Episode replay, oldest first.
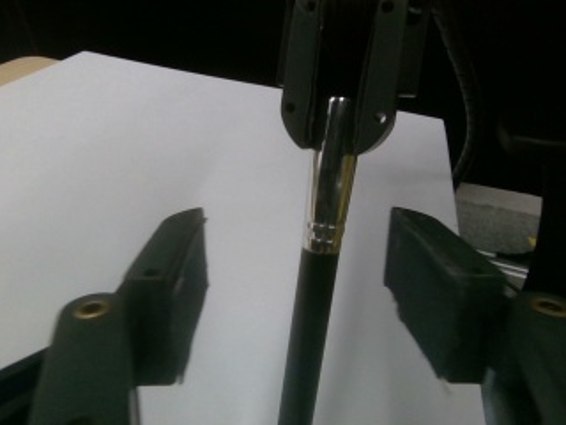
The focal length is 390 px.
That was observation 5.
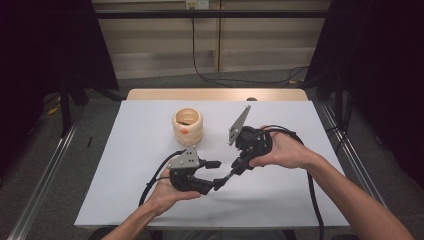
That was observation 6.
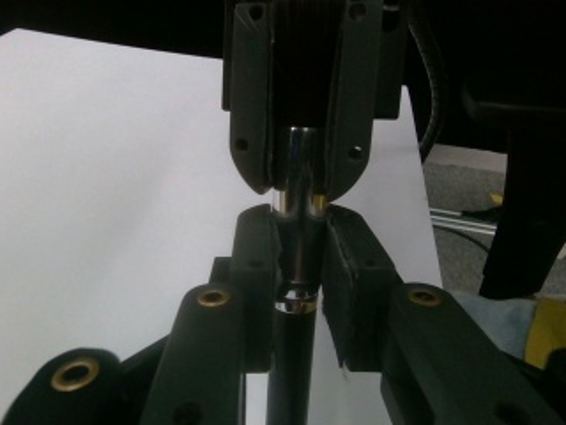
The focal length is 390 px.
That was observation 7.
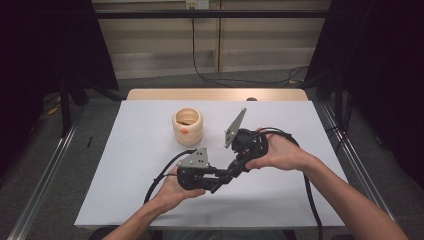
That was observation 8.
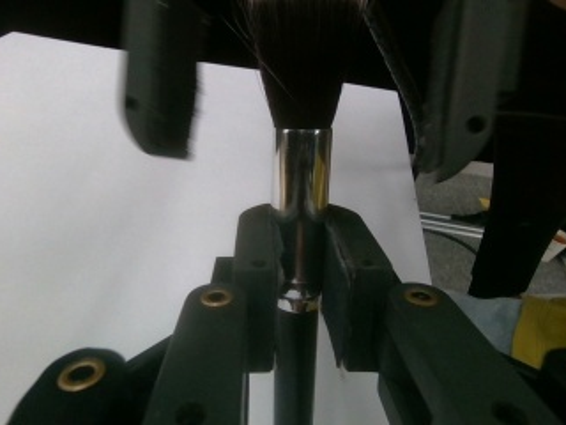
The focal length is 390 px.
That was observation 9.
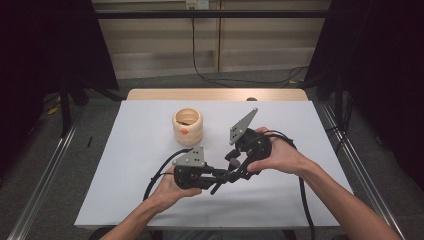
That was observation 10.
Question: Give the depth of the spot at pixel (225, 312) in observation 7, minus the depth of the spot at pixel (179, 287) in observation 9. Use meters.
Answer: -0.158 meters

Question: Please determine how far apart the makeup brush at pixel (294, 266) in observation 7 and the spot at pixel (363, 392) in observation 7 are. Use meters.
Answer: about 0.129 meters

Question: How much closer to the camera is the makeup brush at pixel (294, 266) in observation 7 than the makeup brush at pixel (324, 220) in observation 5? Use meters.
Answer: 0.026 meters

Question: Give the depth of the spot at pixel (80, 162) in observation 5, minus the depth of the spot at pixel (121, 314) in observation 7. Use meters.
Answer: 0.120 meters

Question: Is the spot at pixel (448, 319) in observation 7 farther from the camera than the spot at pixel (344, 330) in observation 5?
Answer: no

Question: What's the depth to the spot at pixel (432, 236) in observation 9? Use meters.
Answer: about 1.270 meters

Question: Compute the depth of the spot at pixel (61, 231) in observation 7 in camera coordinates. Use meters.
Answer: about 0.237 meters

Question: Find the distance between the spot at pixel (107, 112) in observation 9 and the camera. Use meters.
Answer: about 0.357 meters

